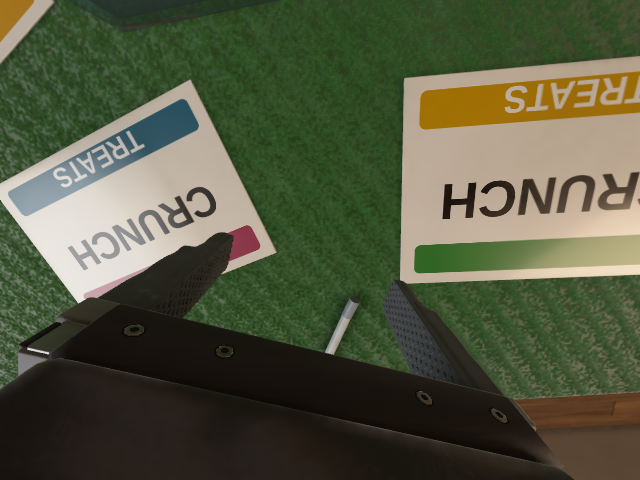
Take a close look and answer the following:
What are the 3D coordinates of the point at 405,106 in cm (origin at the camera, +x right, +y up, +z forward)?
(8.5, 13.2, 26.6)

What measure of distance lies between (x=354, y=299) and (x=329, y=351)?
80 mm

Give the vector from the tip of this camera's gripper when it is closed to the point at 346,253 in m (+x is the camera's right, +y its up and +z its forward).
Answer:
(0.038, 0.007, 0.134)

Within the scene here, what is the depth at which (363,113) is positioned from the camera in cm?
27.2

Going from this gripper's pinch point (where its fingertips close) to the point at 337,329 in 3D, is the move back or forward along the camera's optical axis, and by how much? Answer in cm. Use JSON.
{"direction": "forward", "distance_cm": 15.5}

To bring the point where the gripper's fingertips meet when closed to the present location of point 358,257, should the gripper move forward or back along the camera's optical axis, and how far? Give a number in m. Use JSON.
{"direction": "forward", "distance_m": 0.135}

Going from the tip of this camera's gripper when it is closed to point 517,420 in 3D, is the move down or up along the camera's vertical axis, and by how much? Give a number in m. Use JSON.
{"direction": "down", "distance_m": 0.024}

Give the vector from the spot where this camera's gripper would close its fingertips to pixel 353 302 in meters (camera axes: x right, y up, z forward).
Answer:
(0.046, -0.052, 0.138)

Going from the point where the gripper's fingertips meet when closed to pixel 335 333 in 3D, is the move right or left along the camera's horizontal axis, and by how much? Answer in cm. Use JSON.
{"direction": "right", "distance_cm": 2.6}

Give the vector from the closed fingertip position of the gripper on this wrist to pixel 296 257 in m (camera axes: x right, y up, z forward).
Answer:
(-0.022, 0.002, 0.139)

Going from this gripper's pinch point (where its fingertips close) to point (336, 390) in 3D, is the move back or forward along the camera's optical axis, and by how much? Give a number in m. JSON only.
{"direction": "back", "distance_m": 0.123}

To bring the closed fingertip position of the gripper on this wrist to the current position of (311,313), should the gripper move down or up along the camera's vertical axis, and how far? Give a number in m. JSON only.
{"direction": "down", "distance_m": 0.072}

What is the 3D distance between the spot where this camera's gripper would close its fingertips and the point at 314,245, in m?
0.134

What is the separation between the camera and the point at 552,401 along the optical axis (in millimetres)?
1245

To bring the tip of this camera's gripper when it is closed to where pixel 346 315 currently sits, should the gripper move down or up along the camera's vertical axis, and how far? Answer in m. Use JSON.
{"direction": "down", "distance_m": 0.070}

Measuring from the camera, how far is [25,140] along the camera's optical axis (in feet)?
0.982

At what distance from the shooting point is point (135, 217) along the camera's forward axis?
0.317 meters

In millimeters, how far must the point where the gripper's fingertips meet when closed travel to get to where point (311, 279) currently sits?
149
